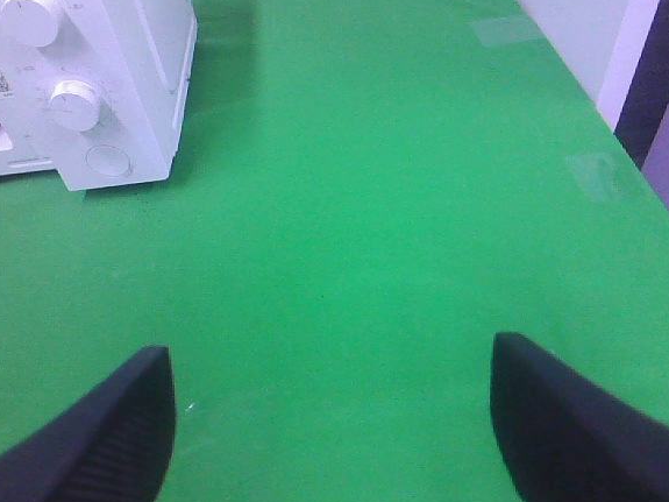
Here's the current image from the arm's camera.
Let me know the depth of pixel (401, 488). Report lengths in centimetres. Reply in plain English.
Answer:
From the lens, pixel (401, 488) is about 35.2 centimeters away.
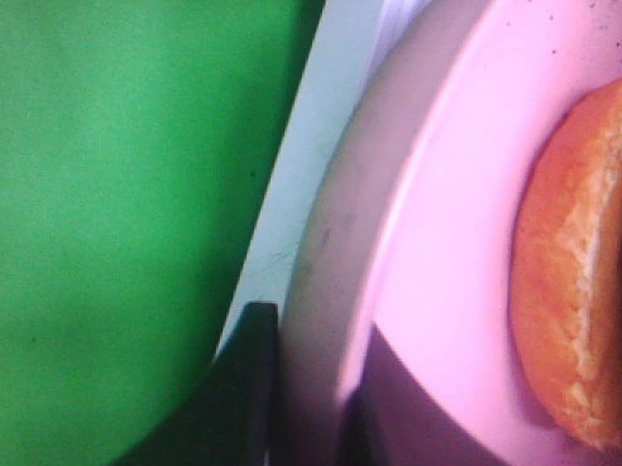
Let me know the depth of pixel (233, 272). Report lengths in centimetres. Reply in plain English.
Answer:
From the lens, pixel (233, 272) is about 23.4 centimeters away.
